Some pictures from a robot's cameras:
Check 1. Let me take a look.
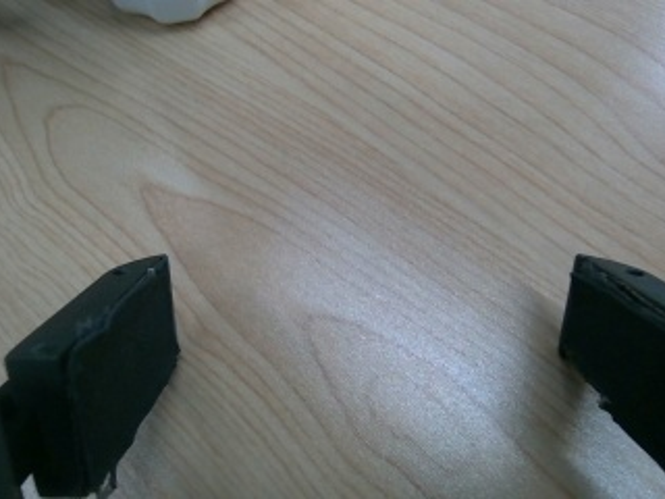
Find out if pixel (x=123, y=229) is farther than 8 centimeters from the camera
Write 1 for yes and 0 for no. 1
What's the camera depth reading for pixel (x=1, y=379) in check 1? ~9.8 centimeters
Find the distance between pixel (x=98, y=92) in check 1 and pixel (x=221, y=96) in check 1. ~3.7 centimeters
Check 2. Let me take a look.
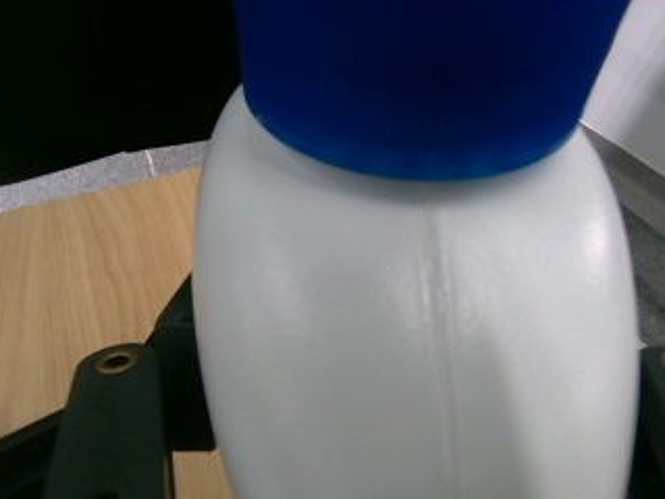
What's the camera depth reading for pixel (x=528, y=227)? ~6.6 centimeters
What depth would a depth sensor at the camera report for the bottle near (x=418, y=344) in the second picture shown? ~5.8 centimeters
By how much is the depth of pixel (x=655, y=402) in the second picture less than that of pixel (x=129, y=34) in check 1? 8.0 centimeters
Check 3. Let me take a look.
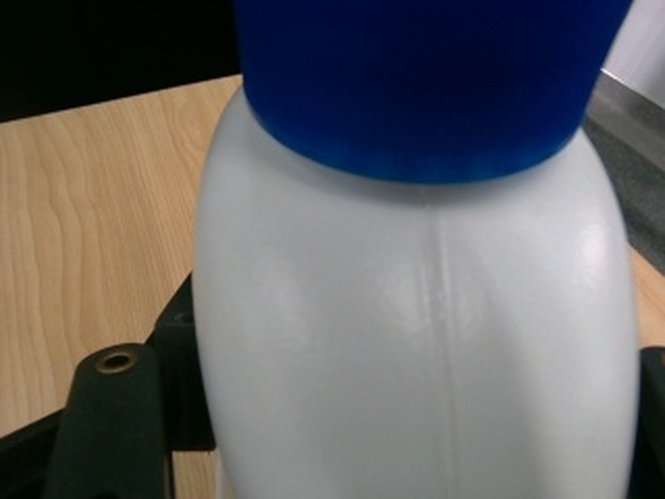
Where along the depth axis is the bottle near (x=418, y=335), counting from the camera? ~5.8 centimeters
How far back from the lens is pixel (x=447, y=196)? ~6.6 centimeters
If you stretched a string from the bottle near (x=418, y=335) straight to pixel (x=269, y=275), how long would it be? ~2.1 centimeters
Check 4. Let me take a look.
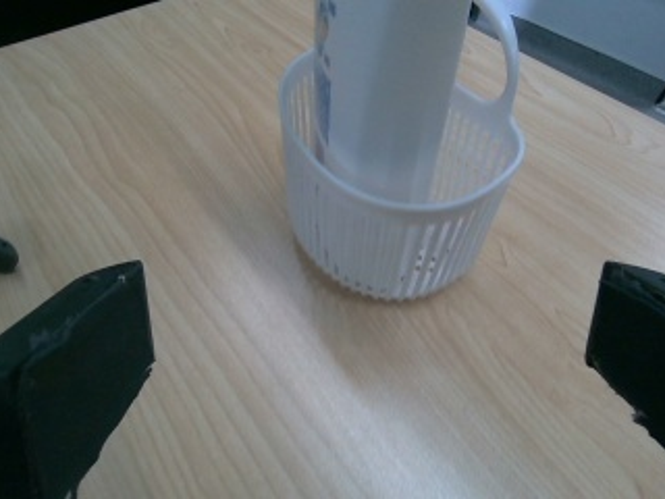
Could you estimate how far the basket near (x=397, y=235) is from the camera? ~20.3 centimeters
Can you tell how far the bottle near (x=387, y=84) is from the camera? ~16.6 centimeters
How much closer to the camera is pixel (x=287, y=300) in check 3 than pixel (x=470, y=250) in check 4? 17.9 centimeters
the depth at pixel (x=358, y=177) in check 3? ~6.7 centimeters
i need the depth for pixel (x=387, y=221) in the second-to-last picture ~6.3 centimeters
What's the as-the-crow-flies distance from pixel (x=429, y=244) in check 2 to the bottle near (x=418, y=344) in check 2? ~1.4 centimeters
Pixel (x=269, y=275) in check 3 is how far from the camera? ~6.2 centimeters
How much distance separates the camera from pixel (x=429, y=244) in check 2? ~6.2 centimeters
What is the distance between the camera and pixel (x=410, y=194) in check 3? ~6.6 centimeters
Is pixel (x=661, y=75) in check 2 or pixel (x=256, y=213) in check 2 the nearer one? pixel (x=256, y=213) in check 2
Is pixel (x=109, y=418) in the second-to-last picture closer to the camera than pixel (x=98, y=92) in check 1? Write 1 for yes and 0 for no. 1
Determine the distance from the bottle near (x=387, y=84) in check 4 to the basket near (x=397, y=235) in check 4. ~6.7 centimeters
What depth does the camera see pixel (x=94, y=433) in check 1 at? ~6.1 centimeters
